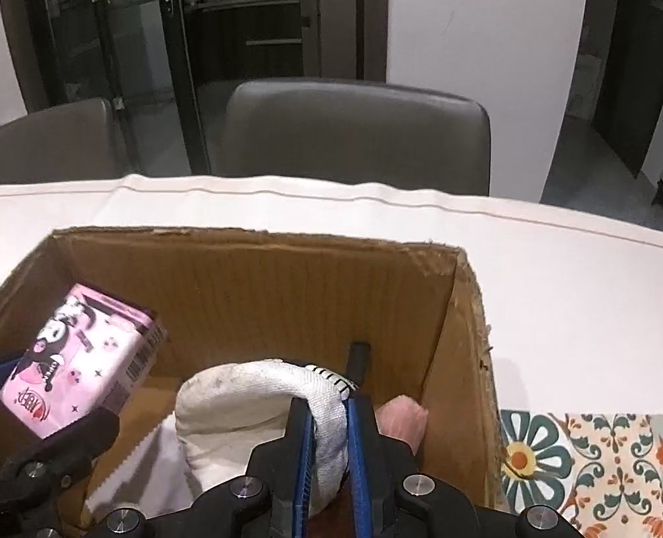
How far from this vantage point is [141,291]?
21.7 centimetres

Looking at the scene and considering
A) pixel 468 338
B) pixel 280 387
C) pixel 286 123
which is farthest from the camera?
pixel 286 123

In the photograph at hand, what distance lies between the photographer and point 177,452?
0.771ft

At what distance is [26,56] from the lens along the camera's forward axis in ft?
3.955

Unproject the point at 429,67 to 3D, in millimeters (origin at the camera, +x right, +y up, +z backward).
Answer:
(295, 612, -1095)

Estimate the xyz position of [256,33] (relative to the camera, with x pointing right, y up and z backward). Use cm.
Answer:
(-58.2, 187.3, -277.4)

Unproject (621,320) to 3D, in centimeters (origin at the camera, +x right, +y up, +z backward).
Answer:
(29.0, -4.5, -32.8)

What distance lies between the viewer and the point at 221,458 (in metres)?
0.139

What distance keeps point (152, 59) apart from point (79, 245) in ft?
4.872

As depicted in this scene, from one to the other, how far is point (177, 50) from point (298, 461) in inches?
60.45

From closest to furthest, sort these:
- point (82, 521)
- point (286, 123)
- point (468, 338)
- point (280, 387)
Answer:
point (280, 387), point (468, 338), point (82, 521), point (286, 123)

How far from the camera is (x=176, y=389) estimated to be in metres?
0.275

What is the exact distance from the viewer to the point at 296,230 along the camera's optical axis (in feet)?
1.424

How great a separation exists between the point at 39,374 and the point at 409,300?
0.171 metres

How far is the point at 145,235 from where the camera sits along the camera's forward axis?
192 millimetres

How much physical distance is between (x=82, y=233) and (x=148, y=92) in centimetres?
153.6

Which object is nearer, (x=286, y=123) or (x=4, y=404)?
(x=4, y=404)

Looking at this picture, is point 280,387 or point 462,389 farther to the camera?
point 462,389

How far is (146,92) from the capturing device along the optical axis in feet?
4.660

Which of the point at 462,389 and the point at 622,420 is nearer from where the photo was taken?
the point at 462,389

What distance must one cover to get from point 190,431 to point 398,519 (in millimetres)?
103

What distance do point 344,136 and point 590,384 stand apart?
15.87 inches

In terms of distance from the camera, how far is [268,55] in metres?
2.887
